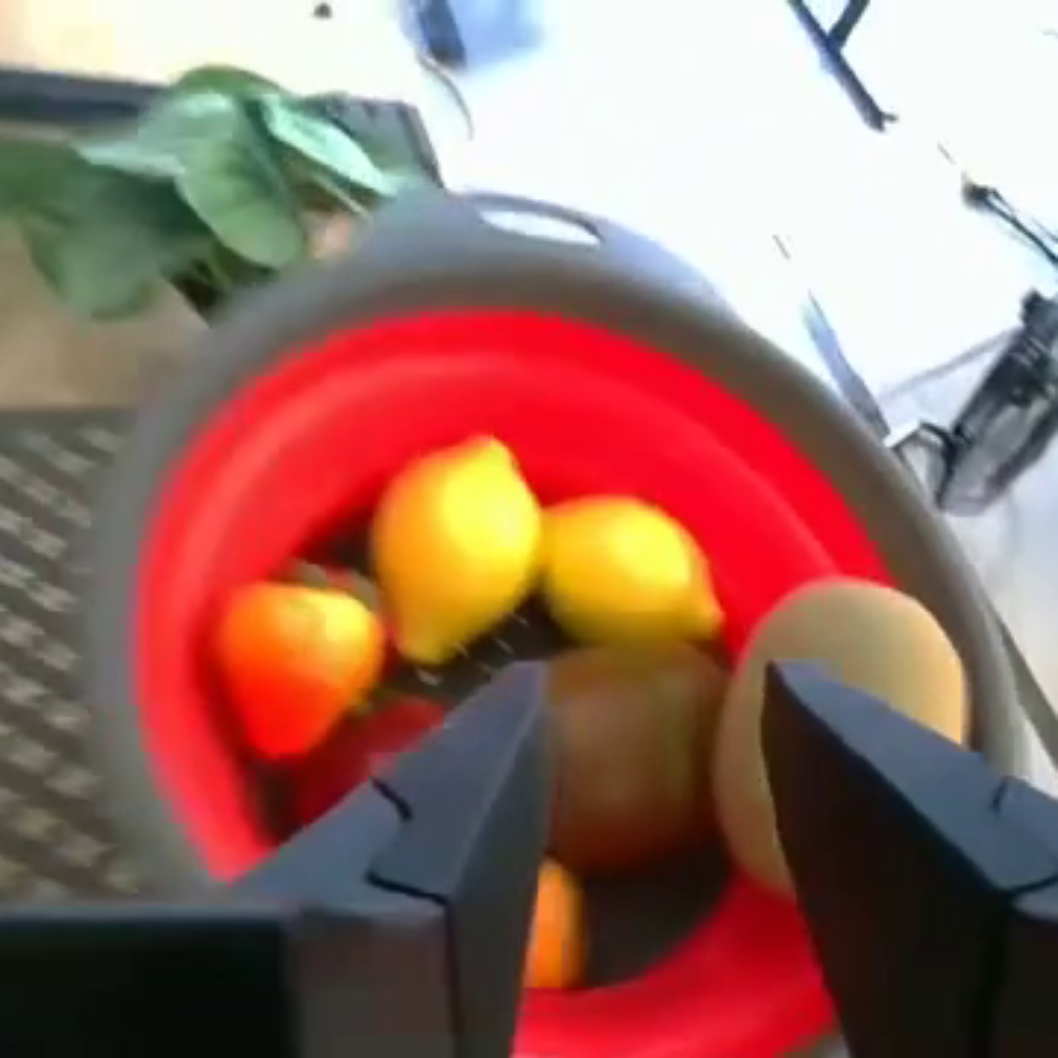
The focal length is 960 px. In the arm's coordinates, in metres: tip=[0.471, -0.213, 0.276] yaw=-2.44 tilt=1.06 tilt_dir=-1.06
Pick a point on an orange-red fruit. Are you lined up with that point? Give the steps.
Orange-red fruit: pixel (292, 653)
Where the gripper would land if lowered vertically: (424, 973)
Gap right in the image ≈ -0.042 m
Gap up in the image ≈ 0.048 m
Image right, in the arm's axes = (cos(yaw), sin(yaw)) = (cos(-2.44), sin(-2.44)) = (-0.764, -0.645)
Image up, in the arm's axes = (-sin(yaw), cos(yaw)) = (0.645, -0.764)
Move = gap right · image right + gap up · image up = -0.042 · (-0.764, -0.645) + 0.048 · (0.645, -0.764) = (0.063, -0.010) m
New position = tip + move = (0.471, -0.213) + (0.063, -0.010) = (0.534, -0.223) m
Length of the move = √(0.063² + (-0.010)²) = 0.064 m
Lined up (within 0.02 m)? 0.064 ≥ 0.02, so no
